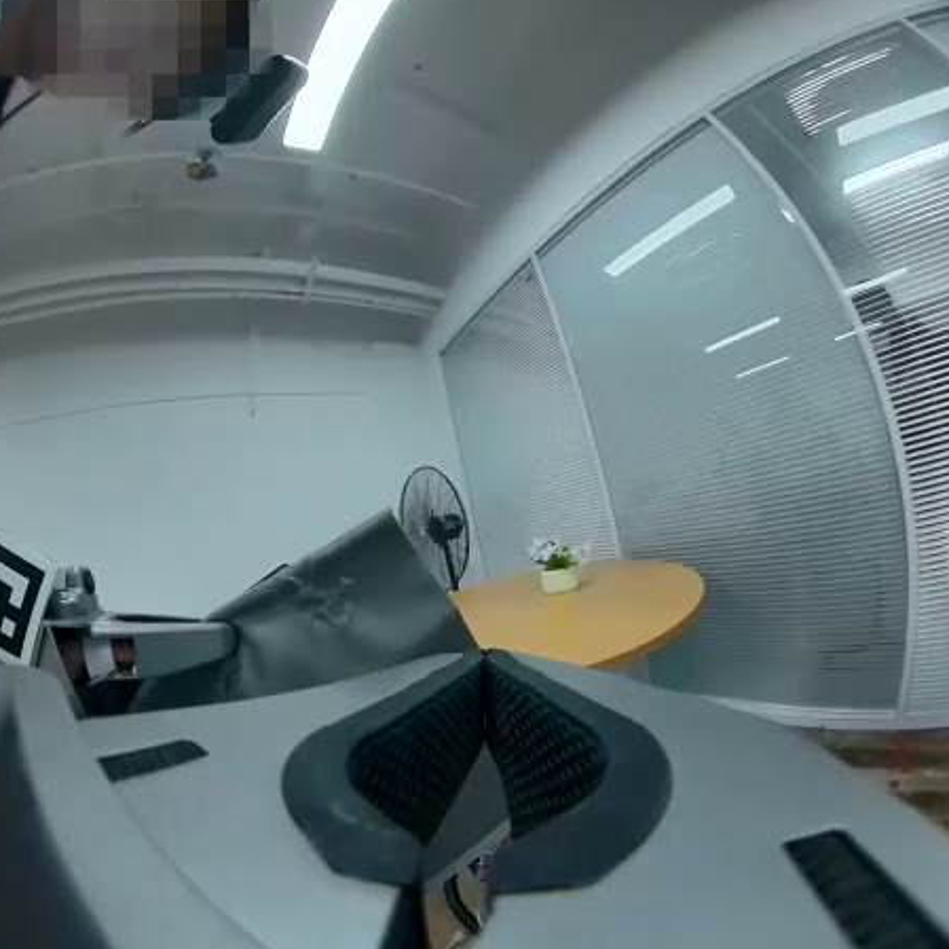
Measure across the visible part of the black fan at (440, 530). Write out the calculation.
Actual size ~ 70.5 cm
Endpoints: (412, 474), (462, 574)
Size in pixels = sqrt((462 - 412)**2 + (574 - 474)**2) = 112 px
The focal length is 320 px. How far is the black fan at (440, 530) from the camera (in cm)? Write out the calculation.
Distance from the camera = focal length * actual size / size in pixels = 320 * 70.5 / 112 = 201.4 cm
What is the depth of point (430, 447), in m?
2.394
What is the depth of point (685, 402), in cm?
106.7
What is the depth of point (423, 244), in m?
2.242
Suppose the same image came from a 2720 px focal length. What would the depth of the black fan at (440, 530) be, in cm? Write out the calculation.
Distance from the camera = focal length * actual size / size in pixels = 2720 * 70.5 / 112 = 1712.1 cm
